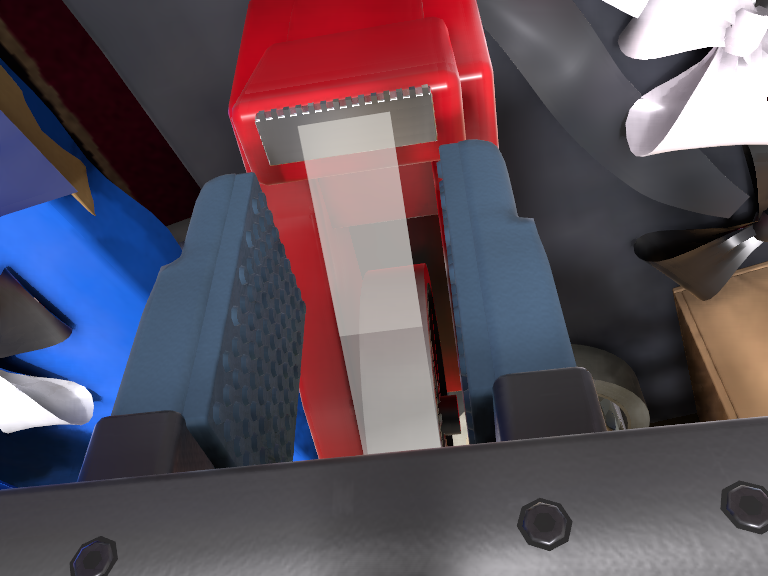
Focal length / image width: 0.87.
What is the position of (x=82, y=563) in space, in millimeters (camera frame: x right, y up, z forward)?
(-29, -27, 65)

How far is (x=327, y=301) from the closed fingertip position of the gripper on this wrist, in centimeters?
5.5

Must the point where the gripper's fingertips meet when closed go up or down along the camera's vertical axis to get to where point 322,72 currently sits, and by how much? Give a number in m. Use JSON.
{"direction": "up", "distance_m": 0.035}

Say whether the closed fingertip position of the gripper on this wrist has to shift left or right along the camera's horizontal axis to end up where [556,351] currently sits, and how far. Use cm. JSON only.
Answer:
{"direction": "right", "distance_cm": 2.5}

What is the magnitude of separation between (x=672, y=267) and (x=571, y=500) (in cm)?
22.4

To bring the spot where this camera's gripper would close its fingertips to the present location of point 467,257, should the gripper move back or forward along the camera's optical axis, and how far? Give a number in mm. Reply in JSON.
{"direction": "back", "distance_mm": 35}

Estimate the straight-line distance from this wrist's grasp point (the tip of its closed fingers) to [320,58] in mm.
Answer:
46

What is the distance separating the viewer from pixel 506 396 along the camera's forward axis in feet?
0.251

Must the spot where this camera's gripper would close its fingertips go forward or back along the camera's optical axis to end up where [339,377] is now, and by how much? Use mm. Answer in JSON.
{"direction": "forward", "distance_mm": 60}

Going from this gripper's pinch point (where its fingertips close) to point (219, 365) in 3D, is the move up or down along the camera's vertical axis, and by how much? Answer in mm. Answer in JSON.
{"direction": "down", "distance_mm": 21}

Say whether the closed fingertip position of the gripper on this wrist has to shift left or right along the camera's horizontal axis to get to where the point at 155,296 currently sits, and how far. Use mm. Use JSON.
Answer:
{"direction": "left", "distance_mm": 30}

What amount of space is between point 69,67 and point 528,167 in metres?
0.455

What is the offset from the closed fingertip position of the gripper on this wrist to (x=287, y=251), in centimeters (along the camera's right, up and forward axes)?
(-2.2, 0.0, 4.8)

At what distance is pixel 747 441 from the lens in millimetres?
63

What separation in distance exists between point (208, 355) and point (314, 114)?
58mm

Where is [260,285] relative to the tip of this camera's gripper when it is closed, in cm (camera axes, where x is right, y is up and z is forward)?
(-1.7, -1.0, -2.0)

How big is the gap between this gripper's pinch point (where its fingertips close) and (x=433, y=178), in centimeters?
5.2

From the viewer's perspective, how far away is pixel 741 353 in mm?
259

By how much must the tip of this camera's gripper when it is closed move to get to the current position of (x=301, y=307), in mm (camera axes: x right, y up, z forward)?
(-13, -14, 9)

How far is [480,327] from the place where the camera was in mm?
86
